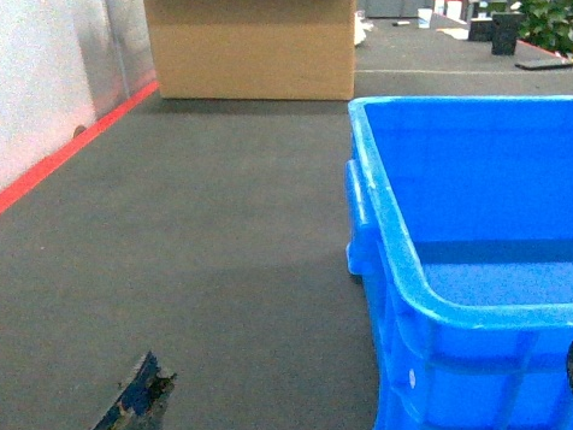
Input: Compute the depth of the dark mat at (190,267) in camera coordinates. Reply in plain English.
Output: The dark mat at (190,267) sits 53.4 cm from the camera.
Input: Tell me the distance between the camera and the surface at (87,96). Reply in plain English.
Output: The surface at (87,96) sits 106.3 cm from the camera.
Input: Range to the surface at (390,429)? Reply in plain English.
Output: The surface at (390,429) has a depth from the camera of 27.1 cm.
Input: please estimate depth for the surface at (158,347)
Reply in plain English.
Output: The estimated depth of the surface at (158,347) from the camera is 41.9 cm.
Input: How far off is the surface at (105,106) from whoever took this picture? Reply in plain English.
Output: The camera sees the surface at (105,106) at a depth of 114.8 cm.
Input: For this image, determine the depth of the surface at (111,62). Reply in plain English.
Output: As far as I can tell, the surface at (111,62) is 118.7 cm from the camera.
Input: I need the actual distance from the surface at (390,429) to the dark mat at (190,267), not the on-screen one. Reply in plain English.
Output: The straight-line distance between the surface at (390,429) and the dark mat at (190,267) is 31.7 cm.
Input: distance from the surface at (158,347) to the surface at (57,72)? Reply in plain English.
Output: Going straight from the surface at (158,347) to the surface at (57,72) covers 73.3 cm.
